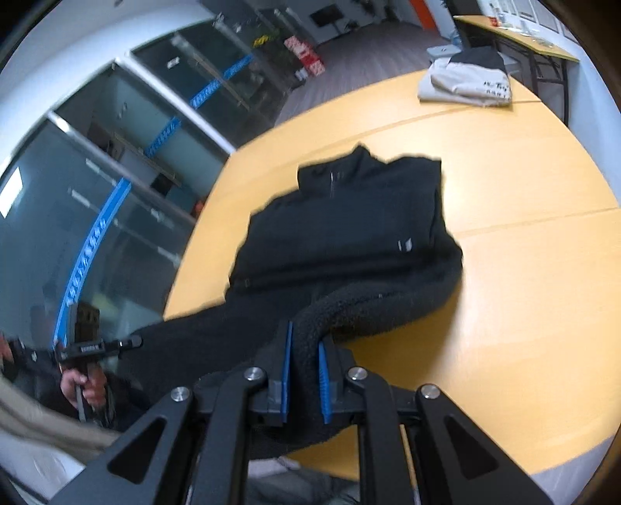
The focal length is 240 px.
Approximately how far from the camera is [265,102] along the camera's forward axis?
3.317 meters

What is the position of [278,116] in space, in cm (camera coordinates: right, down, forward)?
(-40.8, -253.5, 347.4)

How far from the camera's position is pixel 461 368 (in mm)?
257

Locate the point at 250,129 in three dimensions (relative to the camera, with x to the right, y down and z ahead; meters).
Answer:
(-0.766, -1.993, 3.038)

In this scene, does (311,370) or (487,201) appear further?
(487,201)

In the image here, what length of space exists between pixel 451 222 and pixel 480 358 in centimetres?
24.8

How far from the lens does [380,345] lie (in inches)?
13.77

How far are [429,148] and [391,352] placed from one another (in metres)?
0.492

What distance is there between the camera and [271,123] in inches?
131.62

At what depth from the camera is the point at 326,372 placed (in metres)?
0.079

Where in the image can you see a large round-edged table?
(524, 272)

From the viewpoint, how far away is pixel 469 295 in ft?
0.977

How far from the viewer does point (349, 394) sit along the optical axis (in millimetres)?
70

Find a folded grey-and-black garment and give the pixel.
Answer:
(465, 84)

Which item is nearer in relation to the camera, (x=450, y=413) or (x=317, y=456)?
(x=450, y=413)

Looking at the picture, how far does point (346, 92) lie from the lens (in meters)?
2.571

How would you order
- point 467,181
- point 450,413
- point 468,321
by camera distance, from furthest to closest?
1. point 467,181
2. point 468,321
3. point 450,413

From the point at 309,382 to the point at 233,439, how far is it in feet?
0.163

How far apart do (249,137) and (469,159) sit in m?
3.248
